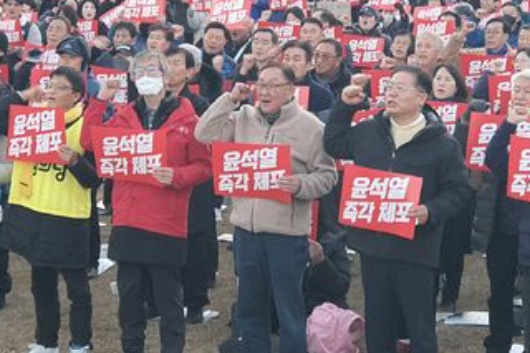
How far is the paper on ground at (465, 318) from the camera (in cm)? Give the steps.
Edge pixels: (443, 318), (488, 318)
Actual size ≈ 30.5 cm
Size in the image = 488 - 443 = 45 px
Focal length ≈ 1420 px
Depth = focal length × actual size / size in the image = 1420 × 30.5 / 45 = 962.4 cm
